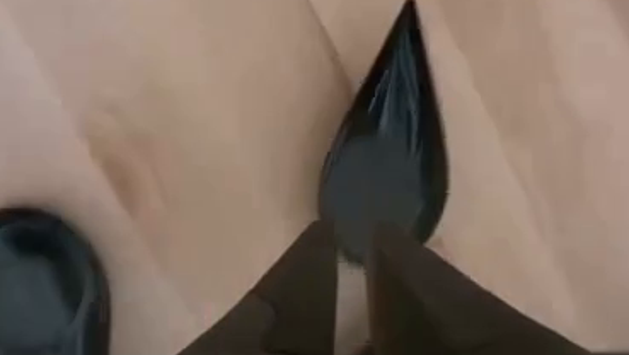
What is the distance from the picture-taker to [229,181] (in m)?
0.199

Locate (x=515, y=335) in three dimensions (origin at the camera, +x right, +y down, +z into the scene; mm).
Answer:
(23, 18, 65)

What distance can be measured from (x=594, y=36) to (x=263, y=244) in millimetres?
164

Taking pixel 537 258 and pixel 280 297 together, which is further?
pixel 537 258

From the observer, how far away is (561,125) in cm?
23.4

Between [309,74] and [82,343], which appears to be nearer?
[82,343]

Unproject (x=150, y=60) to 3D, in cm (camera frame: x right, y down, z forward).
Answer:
(-5.6, -4.0, 18.8)

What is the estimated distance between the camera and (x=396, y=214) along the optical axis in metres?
0.203

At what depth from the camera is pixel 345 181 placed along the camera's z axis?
198 millimetres

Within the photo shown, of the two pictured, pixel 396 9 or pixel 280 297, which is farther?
pixel 396 9

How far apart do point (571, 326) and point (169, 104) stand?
192 millimetres

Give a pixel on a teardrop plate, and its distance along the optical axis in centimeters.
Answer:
(384,145), 19.7 centimeters

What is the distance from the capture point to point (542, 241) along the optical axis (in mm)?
237

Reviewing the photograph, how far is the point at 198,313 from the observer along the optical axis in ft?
0.658

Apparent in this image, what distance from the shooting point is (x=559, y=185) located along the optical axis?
23.6cm

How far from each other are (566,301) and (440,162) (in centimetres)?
9.3

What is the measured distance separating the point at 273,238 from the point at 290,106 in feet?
0.159

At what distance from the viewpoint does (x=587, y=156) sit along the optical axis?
0.239 meters
